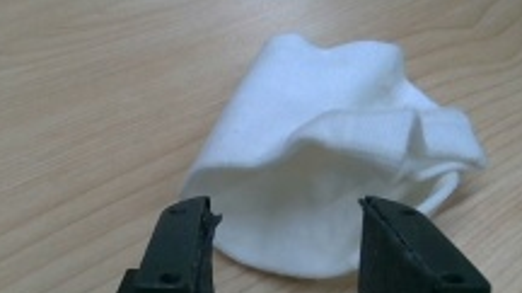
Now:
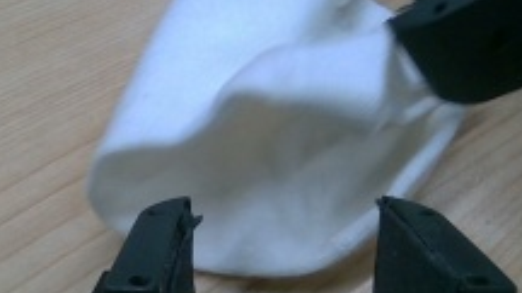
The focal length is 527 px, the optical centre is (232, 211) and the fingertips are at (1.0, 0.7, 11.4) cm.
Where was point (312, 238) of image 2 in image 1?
[329, 253]
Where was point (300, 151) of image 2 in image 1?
[332, 191]
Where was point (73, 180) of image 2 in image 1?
[137, 190]
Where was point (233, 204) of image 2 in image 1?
[280, 222]
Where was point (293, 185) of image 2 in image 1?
[323, 214]
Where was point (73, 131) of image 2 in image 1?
[137, 153]
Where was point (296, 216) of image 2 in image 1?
[322, 237]
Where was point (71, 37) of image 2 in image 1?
[134, 79]
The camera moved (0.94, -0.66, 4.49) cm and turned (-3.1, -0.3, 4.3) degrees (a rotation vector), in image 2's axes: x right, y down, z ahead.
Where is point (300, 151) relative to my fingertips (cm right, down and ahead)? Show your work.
Same point in image 1: (332, 191)
Lens distortion: too large to triangulate
Depth by eye ≈ 11.2 cm
Right of the camera = (x - centre x) · depth / focal length = (300 - 232) · 11.2 / 527 = 1.4 cm
Down from the camera = (y - centre y) · depth / focal length = (151 - 211) · 11.2 / 527 = -1.3 cm
Offset = (right, down, depth) - fingertips = (1.4, -1.3, 11.2) - (1.0, 0.7, 11.4) = (0.4, -2.0, -0.2) cm
Between the fingers? no
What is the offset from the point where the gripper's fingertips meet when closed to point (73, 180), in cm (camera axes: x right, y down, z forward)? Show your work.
Same point in image 1: (137, 190)
Lens distortion: small
Corrected for the turn = (137, 190) rotated by (3.1, 0.3, -4.3) degrees = (137, 169)
Disparity in x = 137 - 73 = 64 px
Pixels from centre = 137 - 232 = -95 px
Depth = (focal length · move right - pixels from centre · move ahead) / disparity = (527 · 0.94 - (-95) · 4.49) / 64 = (495.38 - (-426.55)) / 64 = 921.93 / 64 = 14.4 cm
Right of the camera = (x - centre x) · depth / focal length = (73 - 232) · 14.4 / 527 = -4.3 cm
Down from the camera = (y - centre y) · depth / focal length = (180 - 211) · 14.4 / 527 = -0.8 cm
Offset = (right, down, depth) - fingertips = (-4.3, -0.8, 14.4) - (1.0, 0.7, 11.4) = (-5.3, -1.5, 3.0) cm
Between the fingers? no
